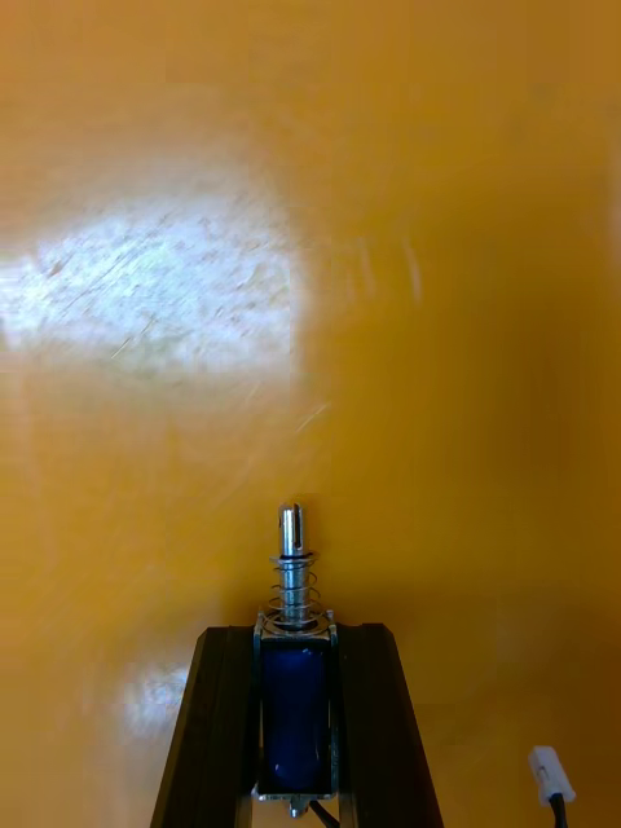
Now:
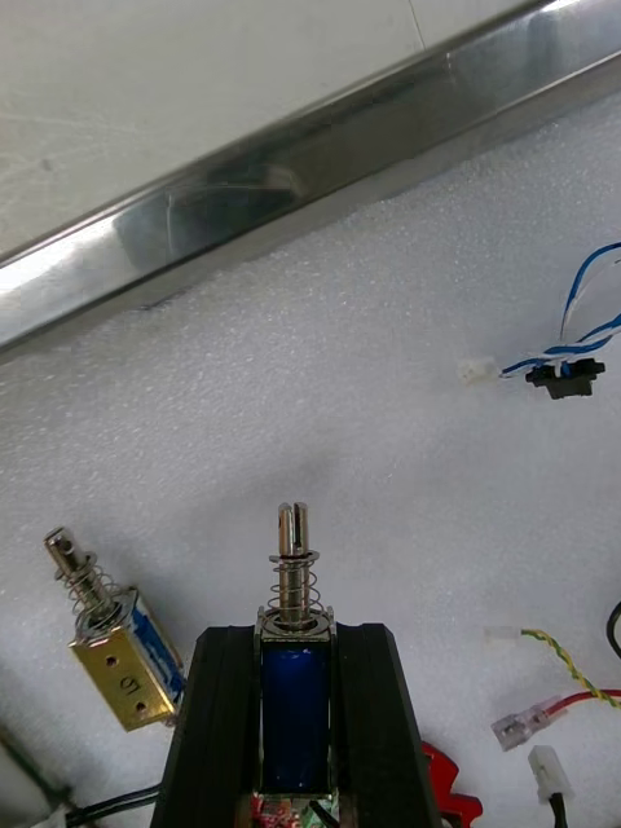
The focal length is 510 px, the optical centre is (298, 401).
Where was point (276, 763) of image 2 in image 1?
moved
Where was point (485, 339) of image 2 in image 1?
out of view
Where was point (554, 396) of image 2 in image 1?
out of view
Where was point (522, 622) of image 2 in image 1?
out of view
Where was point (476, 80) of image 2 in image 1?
out of view
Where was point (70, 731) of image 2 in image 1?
out of view
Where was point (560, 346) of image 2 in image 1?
out of view
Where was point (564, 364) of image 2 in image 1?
out of view
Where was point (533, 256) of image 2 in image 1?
out of view
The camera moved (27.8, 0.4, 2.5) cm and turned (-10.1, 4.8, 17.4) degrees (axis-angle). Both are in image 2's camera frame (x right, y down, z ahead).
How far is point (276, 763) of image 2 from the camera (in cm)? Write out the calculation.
Match in image 1: it moved, so can't triangulate
Estimated depth ~ 9.2 cm
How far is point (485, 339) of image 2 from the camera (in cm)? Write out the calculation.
Match in image 1: out of view, so can't triangulate
Estimated depth ~ 11.8 cm
